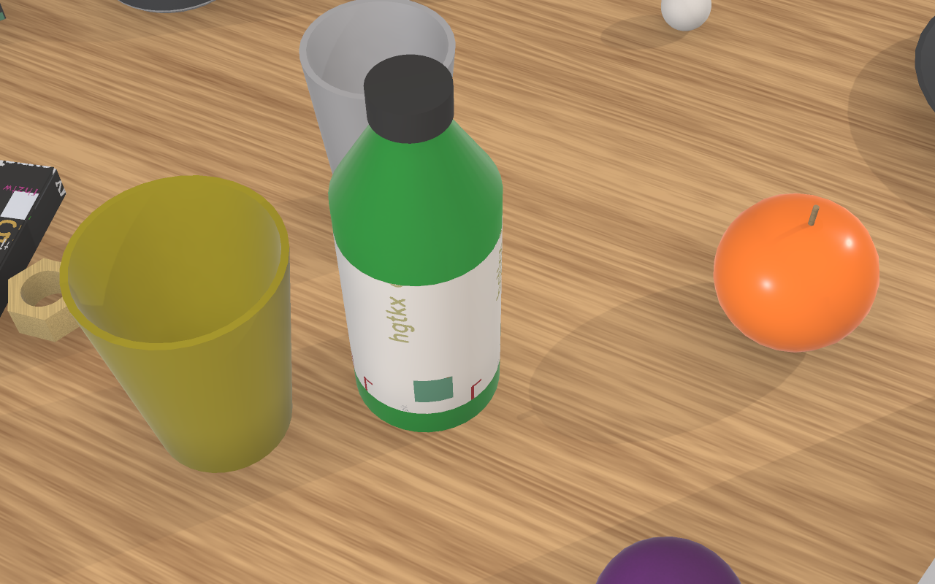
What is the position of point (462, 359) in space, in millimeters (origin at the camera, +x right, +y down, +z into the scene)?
(-2, 27, 473)

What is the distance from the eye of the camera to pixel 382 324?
45.2 centimetres

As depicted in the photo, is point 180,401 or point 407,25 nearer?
point 180,401

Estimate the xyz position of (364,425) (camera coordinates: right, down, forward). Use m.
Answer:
(-0.045, 0.058, 0.510)

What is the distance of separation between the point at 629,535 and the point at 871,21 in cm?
35.9

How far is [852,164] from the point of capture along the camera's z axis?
0.603m

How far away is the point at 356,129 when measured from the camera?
498 mm

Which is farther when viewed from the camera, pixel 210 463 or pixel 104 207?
pixel 210 463

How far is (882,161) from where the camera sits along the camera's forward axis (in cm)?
60.4

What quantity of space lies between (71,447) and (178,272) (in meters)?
0.092

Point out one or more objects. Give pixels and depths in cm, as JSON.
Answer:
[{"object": "bottle", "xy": [419, 252], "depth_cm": 41.5}]

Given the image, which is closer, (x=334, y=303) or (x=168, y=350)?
(x=168, y=350)

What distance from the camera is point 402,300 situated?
0.436 metres

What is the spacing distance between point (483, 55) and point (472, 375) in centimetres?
23.9

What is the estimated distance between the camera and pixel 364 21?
52.6 centimetres

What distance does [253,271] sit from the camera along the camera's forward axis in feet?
1.577

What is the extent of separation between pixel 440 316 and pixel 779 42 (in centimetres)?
32.2

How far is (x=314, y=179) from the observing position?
0.601m
